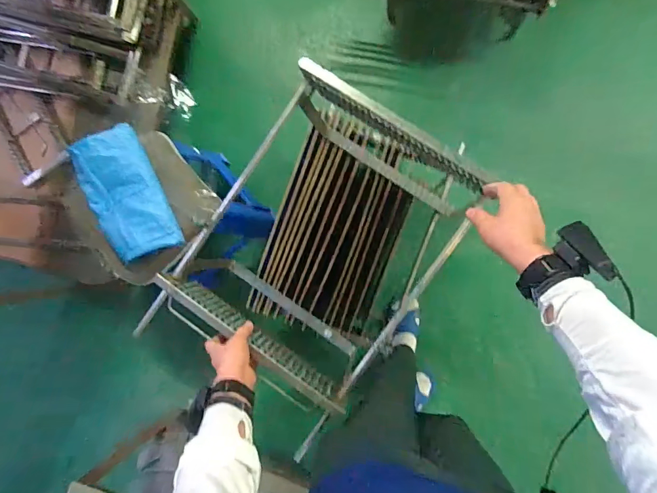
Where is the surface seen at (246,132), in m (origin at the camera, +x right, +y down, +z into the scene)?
(-0.331, -0.461, 1.626)

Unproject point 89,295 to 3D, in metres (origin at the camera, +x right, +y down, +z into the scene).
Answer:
(-0.905, 0.185, 1.520)

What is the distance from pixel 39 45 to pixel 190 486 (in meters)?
1.56

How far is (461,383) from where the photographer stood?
51.86 inches

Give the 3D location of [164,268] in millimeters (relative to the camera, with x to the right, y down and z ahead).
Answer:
(-397, 53, 970)

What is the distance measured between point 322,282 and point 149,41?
1026 mm

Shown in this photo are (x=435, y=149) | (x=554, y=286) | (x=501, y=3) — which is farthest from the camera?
(x=501, y=3)

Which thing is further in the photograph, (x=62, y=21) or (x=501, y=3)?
(x=62, y=21)

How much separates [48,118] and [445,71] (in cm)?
138.7

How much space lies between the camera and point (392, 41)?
140.5 centimetres

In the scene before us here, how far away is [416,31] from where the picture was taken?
134.8cm

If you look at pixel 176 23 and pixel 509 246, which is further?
pixel 176 23

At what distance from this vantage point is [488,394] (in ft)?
4.09

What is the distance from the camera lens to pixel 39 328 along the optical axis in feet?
4.66

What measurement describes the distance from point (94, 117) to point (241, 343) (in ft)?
3.91

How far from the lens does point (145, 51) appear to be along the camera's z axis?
4.361ft

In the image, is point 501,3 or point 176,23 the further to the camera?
point 176,23

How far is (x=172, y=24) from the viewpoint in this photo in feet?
4.46

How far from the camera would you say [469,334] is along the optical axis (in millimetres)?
1307

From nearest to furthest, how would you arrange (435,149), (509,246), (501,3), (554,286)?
(554,286), (509,246), (435,149), (501,3)

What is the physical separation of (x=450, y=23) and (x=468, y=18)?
0.196ft

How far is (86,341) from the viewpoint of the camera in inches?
62.54

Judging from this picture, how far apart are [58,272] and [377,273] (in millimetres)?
1168
